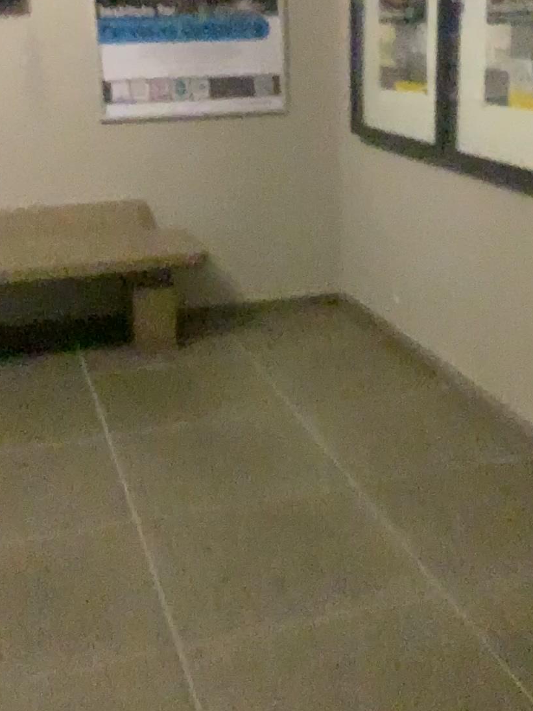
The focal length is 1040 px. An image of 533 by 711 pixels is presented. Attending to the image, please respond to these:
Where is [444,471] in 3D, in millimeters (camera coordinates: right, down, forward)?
(566, 369, 3314)

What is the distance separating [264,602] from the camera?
2.65 m

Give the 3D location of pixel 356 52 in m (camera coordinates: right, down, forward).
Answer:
(0.40, -1.35, 4.62)

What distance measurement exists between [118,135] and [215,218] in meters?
0.59

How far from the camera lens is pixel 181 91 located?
15.6ft

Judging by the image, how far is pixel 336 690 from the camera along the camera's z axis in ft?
7.56

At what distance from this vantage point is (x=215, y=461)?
345cm

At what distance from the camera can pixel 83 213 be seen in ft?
15.6

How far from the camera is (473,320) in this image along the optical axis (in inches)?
151

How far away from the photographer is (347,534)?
116 inches

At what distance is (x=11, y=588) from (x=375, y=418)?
4.89 ft

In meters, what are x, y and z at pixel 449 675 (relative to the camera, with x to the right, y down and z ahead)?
(0.41, 0.71, 2.33)

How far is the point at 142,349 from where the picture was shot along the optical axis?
14.7ft

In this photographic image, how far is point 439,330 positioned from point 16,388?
66.5 inches

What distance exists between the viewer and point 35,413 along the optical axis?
3916mm
